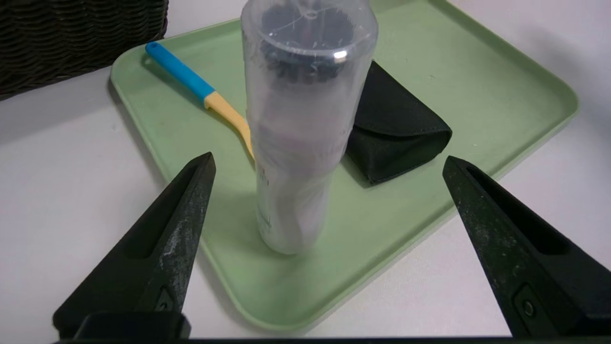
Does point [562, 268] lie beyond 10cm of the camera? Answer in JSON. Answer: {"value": false}
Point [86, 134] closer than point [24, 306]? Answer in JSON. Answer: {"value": false}
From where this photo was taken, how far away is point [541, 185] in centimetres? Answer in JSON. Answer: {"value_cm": 25.7}
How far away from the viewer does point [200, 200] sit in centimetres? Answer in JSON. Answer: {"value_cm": 10.5}
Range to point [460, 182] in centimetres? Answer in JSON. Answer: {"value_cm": 11.0}
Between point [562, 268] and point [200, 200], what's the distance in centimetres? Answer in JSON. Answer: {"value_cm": 10.3}
